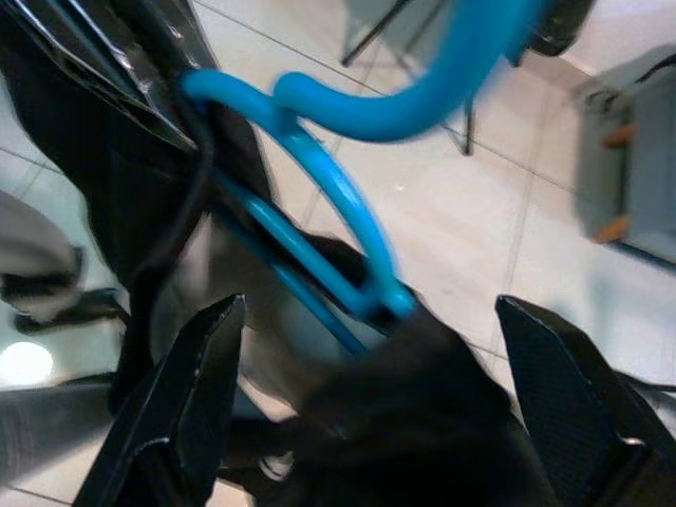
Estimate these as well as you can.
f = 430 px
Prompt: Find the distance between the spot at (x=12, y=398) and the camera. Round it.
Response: 0.38 meters

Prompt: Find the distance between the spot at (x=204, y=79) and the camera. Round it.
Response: 0.10 meters

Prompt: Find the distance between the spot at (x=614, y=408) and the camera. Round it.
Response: 0.07 meters

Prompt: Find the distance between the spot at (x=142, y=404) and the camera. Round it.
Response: 0.07 meters

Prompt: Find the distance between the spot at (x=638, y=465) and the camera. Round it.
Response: 0.06 meters

